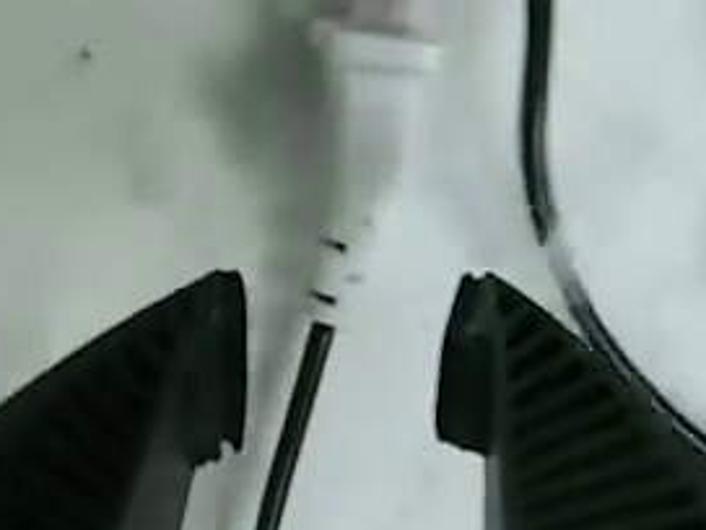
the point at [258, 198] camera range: 156 mm
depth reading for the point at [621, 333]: 163 mm
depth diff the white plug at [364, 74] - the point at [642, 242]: -26 mm
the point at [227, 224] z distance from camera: 156 mm
